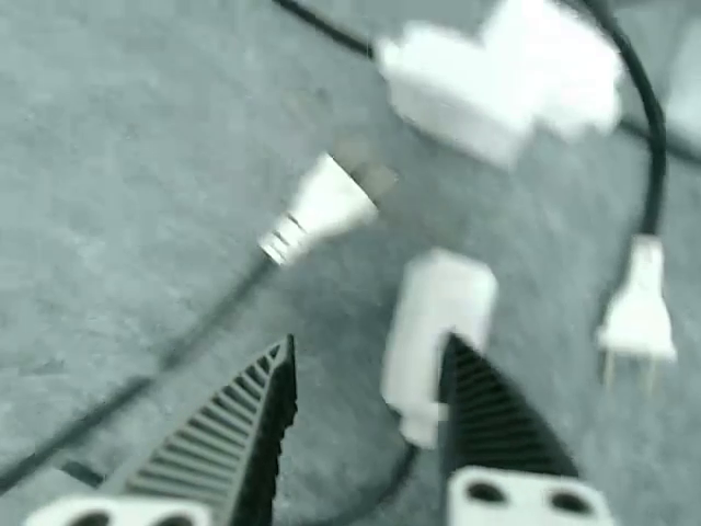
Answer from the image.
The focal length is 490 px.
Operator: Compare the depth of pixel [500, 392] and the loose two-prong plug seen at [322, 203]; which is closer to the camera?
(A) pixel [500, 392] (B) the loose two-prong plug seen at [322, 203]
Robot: (A) pixel [500, 392]
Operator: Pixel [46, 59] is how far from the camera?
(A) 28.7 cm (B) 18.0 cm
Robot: (B) 18.0 cm
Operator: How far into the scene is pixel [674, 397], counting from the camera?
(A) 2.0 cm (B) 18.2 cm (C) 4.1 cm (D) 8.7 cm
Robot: (B) 18.2 cm
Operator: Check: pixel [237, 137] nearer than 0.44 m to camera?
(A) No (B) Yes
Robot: (B) Yes
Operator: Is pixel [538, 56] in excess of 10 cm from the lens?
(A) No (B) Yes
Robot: (B) Yes
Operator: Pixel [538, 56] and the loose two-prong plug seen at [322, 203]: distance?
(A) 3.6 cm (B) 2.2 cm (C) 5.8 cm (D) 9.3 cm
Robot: (D) 9.3 cm
